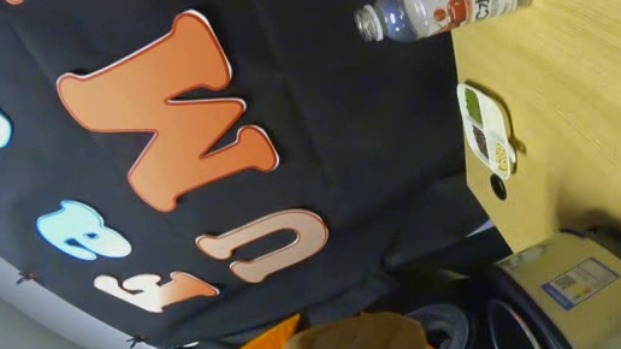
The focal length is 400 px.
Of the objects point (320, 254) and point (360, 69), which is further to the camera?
point (320, 254)

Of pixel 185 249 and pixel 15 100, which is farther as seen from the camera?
pixel 185 249

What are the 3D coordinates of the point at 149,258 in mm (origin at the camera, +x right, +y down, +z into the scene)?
(-393, 237, 875)

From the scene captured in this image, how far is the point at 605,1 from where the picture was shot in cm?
22.0

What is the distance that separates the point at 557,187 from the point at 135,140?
2.312 feet

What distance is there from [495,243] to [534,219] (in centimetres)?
75.4

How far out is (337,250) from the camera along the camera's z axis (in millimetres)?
1045

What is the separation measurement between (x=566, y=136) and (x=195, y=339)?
122.0cm

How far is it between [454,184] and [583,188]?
1.961 ft

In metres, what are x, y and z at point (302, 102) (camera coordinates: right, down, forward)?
(-0.015, -0.148, 0.696)

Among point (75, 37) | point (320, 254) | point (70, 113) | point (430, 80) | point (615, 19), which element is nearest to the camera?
point (615, 19)

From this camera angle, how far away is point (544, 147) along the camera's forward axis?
0.467m

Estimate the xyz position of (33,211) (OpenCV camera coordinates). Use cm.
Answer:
(-63.1, 10.8, 71.4)

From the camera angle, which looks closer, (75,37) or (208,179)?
(75,37)

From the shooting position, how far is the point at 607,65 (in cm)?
26.4

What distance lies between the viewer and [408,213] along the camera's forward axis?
1.028 meters

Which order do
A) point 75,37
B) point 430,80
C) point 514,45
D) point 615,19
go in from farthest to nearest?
point 430,80, point 75,37, point 514,45, point 615,19

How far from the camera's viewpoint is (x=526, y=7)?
34.7 cm

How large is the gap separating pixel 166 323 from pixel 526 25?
120.7 centimetres

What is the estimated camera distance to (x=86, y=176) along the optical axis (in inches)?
27.01

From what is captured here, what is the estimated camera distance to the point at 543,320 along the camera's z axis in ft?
0.814

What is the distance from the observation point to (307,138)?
756 millimetres

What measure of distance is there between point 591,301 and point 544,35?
0.314 metres
